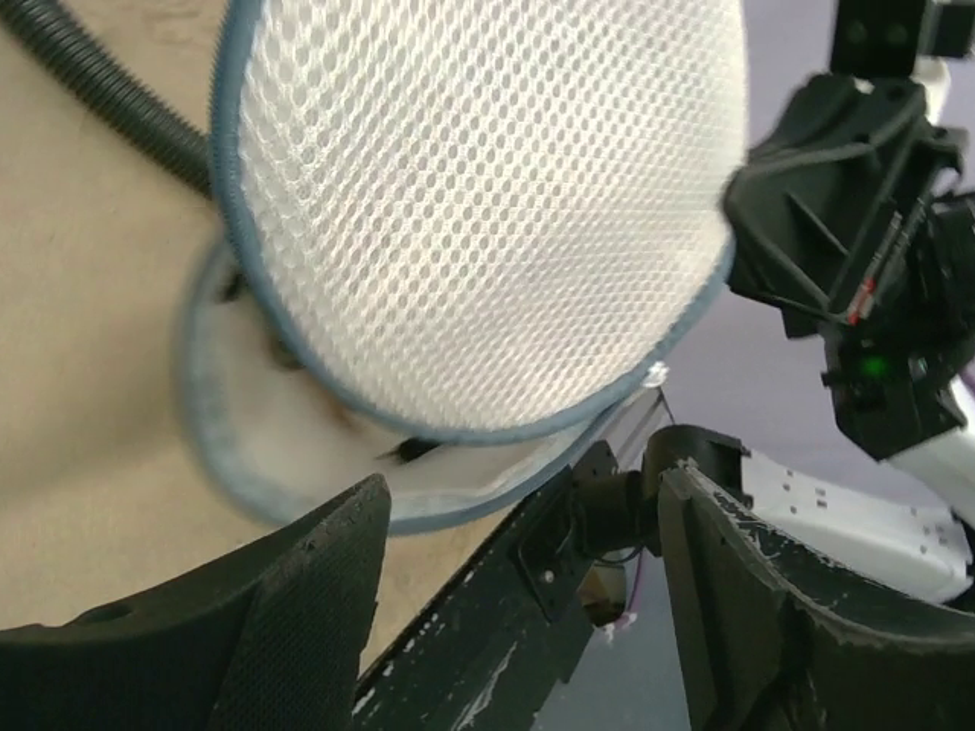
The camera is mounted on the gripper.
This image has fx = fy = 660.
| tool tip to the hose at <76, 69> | 30.7cm |
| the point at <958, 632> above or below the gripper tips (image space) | below |
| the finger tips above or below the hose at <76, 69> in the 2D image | below |
